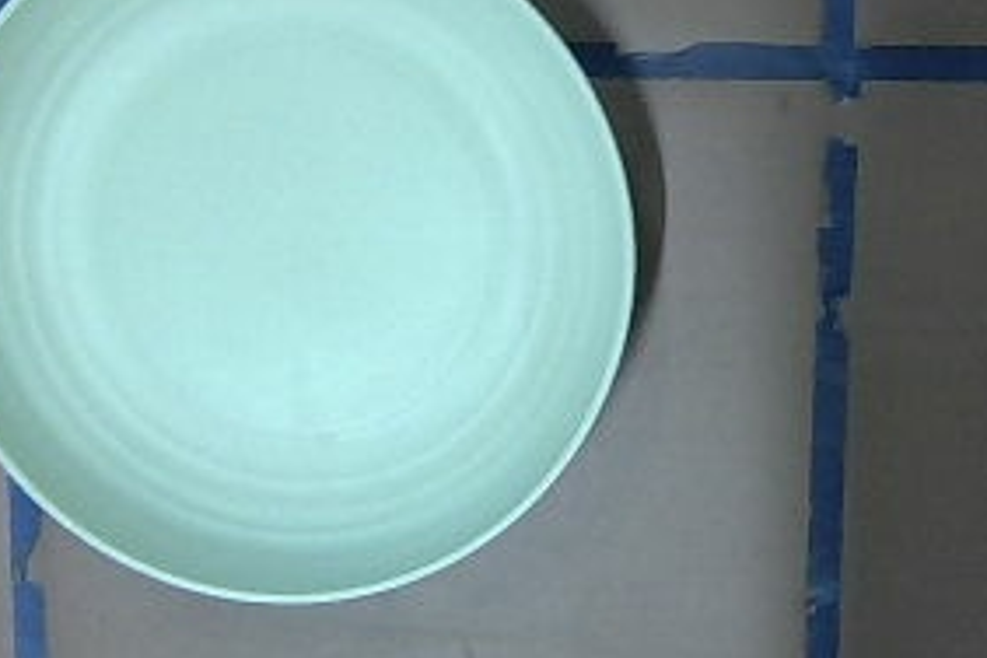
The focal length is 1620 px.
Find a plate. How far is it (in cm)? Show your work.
Location: (281, 225)
Endpoints: (31, 493), (523, 1)
Size in pixels = √((523 − 31)² + (493 − 1)²) = 696 px
Physical size ≈ 19.9 cm
Distance from the camera = focal length × physical size / size in pixels = 1620 × 19.9 / 696 = 46.3 cm
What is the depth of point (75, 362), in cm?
47.4
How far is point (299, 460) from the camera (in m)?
0.478
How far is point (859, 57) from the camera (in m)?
0.457
